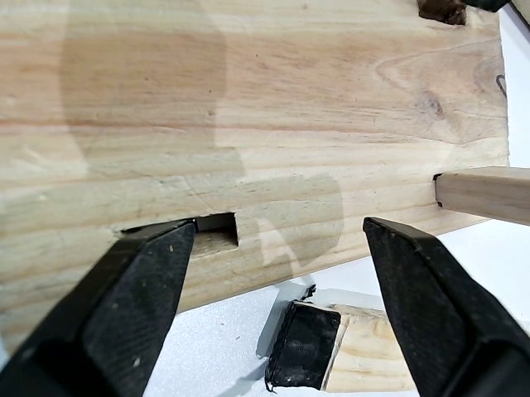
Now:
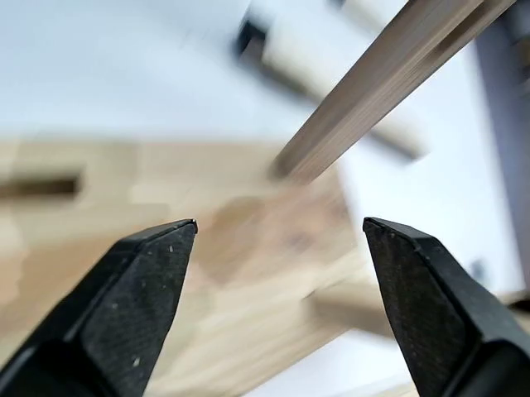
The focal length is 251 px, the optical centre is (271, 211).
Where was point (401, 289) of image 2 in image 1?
on the gripper
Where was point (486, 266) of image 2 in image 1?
out of view
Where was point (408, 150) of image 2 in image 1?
out of view
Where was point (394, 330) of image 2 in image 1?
on the gripper
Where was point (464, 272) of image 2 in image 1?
on the gripper
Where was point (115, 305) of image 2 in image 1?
on the gripper
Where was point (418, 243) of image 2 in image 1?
on the gripper
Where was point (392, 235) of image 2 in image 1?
on the gripper
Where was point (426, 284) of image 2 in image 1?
on the gripper
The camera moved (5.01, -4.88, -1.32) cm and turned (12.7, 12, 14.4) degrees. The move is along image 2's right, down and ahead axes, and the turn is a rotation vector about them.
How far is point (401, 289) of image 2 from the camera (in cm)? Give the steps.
Match in image 1: it moves with the camera, so can't triangulate
Estimated depth ≈ 7.3 cm
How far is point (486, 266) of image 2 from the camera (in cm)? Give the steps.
Match in image 1: out of view, so can't triangulate
Estimated depth ≈ 32.1 cm
